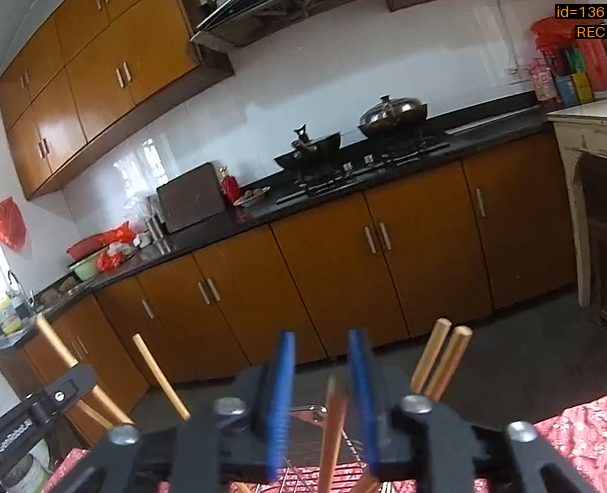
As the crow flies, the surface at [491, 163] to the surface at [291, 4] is 1.07 meters.
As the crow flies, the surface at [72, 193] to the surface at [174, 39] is 1.50 meters.
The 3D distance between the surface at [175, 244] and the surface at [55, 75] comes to 1.30 meters.
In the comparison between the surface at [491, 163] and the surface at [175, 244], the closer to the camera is the surface at [491, 163].
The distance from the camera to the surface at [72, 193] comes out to 2.16 meters.
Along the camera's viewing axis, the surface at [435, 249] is 1.24 meters out.
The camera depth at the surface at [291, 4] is 1.28 meters.
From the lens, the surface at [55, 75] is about 1.48 meters away.
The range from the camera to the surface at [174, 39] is 1.31 meters.
